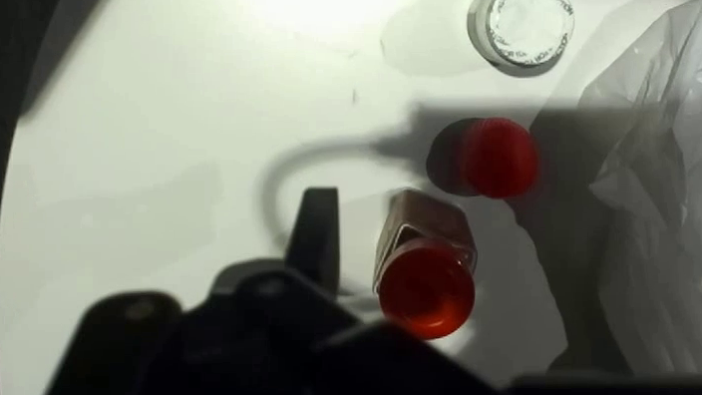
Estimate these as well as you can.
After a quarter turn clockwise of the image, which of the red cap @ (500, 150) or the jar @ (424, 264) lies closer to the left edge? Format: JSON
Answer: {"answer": "the jar"}
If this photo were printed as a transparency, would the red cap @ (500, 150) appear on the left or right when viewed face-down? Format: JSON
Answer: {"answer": "left"}
